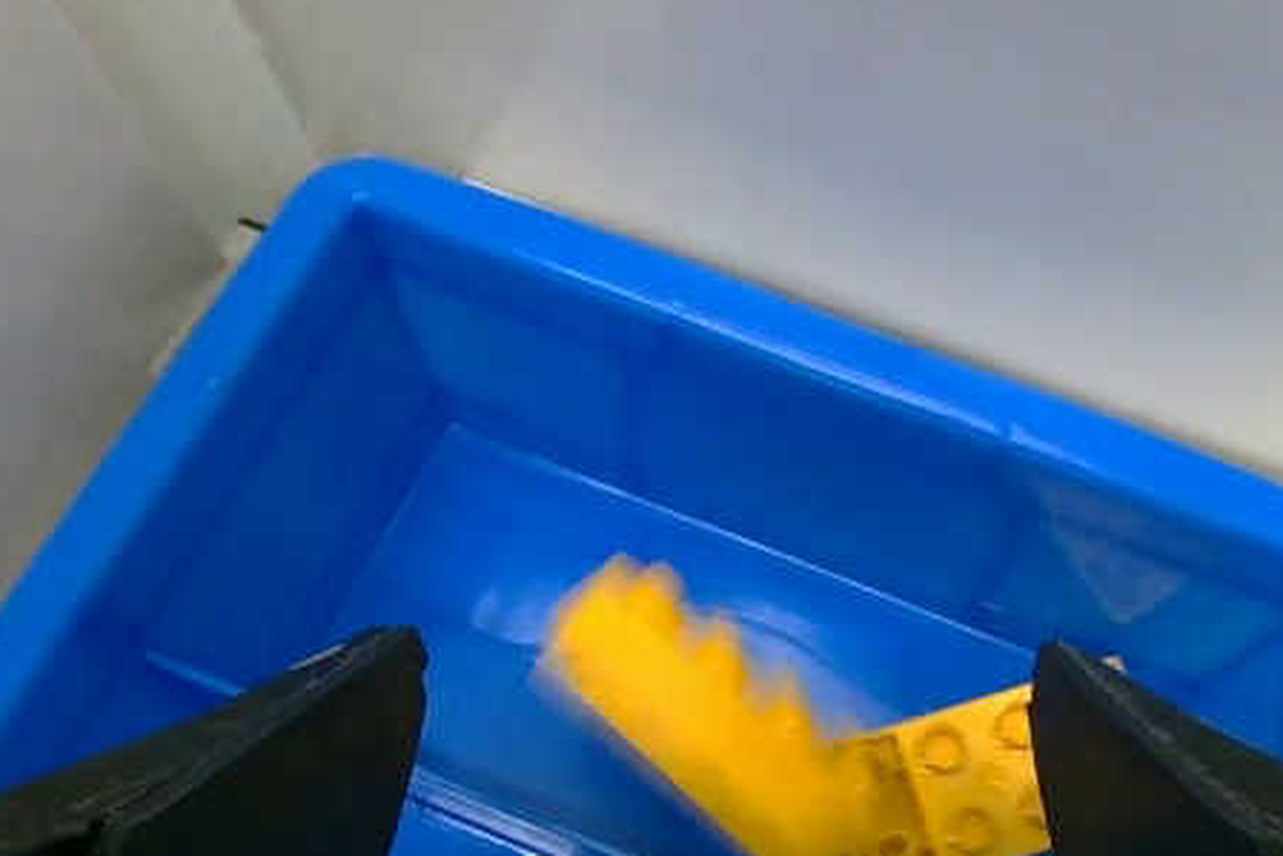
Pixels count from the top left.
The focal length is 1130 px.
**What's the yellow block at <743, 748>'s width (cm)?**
~2.5 cm

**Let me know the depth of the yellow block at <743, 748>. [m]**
~0.200 m

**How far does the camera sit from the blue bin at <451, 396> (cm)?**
~25.0 cm

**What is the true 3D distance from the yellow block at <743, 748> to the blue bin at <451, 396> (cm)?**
~10.8 cm

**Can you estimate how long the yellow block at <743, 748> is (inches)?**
~2.7 in

